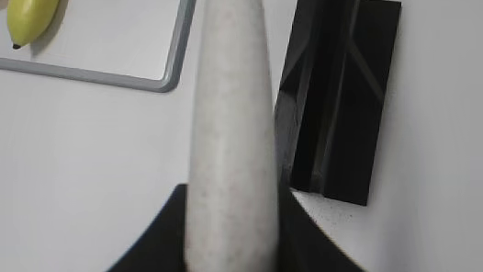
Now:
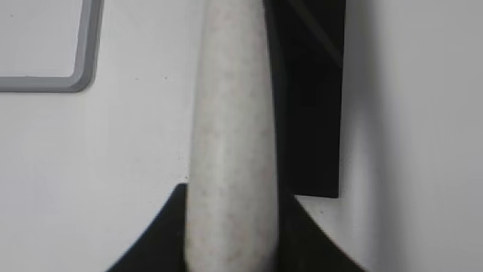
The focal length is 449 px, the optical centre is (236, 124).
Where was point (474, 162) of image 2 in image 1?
[478, 192]
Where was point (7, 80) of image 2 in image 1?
[108, 76]
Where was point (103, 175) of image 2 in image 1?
[178, 162]
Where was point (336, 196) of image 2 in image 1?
[365, 204]
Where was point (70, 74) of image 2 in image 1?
[160, 78]
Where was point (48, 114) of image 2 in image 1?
[137, 107]
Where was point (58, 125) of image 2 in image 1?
[145, 117]
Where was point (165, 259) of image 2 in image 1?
on the gripper
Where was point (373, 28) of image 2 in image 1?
[412, 74]
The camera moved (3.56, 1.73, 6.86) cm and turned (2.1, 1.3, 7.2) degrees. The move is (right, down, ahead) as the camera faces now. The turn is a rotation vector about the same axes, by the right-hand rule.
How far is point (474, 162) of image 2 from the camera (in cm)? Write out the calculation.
In image 1: (478, 192)
Lens distortion: small
Without the rotation = (478, 192) rotated by (-2.1, -1.3, -7.2) degrees = (474, 178)
Parallax in y = 178 − 162 = 16 px
Pixels from centre = 178 − 124 = 54 px
Depth = (focal length × move down − pixels from centre × move ahead) ÷ parallax = (449 × 1.73 − 54 × 6.86) ÷ 16 = (776.77 − 370.44) ÷ 16 = 406.33 ÷ 16 = 25.4 cm
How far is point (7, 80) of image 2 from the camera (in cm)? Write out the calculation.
In image 1: (108, 76)
Lens distortion: small
Without the rotation = (108, 76) rotated by (-2.1, -1.3, -7.2) degrees = (93, 109)
Parallax in x = 93 − 7 = 86 px
Pixels from centre = 93 − 236 = -143 px
Depth = (focal length × move right − pixels from centre × move ahead) ÷ parallax = (449 × 3.56 − (-143) × 6.86) ÷ 86 = (1598.44 − (-980.98)) ÷ 86 = 2579.42 ÷ 86 = 30.0 cm
